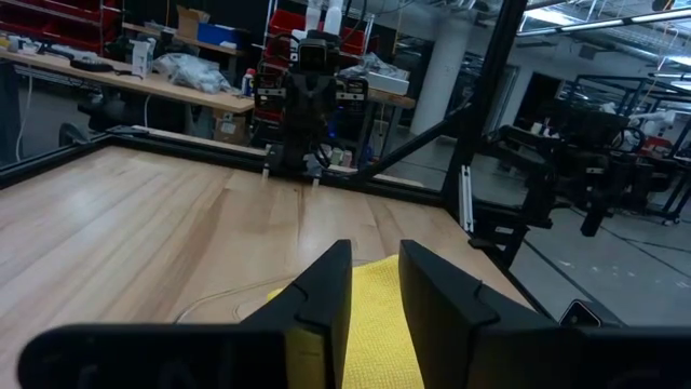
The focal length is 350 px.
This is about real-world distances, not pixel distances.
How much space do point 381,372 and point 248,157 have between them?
22.04 inches

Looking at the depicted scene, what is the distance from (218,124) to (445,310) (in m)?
2.181

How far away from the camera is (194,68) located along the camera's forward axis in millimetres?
2103

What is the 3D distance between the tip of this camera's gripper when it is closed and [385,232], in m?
0.486

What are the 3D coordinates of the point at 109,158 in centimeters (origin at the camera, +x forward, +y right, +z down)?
(57.3, -39.5, -6.6)

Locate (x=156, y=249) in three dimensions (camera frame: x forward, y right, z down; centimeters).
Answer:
(38.5, -21.3, 5.7)

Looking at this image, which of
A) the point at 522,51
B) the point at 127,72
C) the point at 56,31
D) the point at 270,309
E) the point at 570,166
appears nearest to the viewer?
the point at 270,309

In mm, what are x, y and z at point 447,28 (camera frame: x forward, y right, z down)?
(4424, 1265, -2154)

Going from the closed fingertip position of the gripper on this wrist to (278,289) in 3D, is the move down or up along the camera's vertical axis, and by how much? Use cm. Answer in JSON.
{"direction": "down", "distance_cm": 7.9}

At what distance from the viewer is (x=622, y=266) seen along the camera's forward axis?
2908 millimetres

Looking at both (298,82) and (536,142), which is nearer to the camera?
(298,82)

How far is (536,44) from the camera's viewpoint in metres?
4.535

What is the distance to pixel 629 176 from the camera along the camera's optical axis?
679 millimetres

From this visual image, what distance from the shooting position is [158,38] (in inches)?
96.43

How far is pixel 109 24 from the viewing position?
252.7 centimetres

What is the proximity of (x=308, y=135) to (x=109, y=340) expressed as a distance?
690 mm

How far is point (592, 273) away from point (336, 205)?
2746 mm

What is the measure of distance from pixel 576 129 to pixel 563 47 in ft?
15.759

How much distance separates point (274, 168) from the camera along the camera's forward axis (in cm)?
70.3

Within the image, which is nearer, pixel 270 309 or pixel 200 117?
pixel 270 309

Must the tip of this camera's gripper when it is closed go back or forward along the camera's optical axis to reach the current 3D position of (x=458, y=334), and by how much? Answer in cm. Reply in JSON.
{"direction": "back", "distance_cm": 4.4}

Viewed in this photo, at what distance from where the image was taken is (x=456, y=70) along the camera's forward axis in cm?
453.0

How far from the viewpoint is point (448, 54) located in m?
4.487

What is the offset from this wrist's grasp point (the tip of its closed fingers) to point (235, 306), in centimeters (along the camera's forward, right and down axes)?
(22.7, -11.9, 8.6)

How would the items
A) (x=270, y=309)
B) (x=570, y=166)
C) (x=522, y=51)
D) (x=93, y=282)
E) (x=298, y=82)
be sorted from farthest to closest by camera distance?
1. (x=522, y=51)
2. (x=570, y=166)
3. (x=298, y=82)
4. (x=93, y=282)
5. (x=270, y=309)

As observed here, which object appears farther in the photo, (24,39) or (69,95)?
(69,95)

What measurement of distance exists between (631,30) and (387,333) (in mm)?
5587
